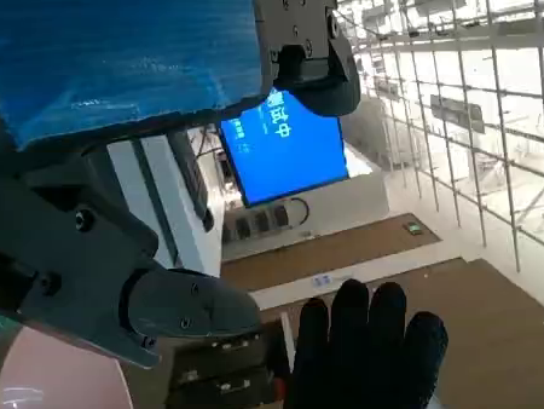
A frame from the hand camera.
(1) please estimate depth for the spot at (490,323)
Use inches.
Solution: Approximately 118.7 in.
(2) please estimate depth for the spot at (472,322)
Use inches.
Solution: Approximately 120.6 in.
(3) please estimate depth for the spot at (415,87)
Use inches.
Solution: Approximately 188.4 in.
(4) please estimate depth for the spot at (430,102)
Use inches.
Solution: Approximately 179.5 in.
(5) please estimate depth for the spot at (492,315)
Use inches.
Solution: Approximately 121.5 in.
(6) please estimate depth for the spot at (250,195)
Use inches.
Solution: Approximately 56.4 in.
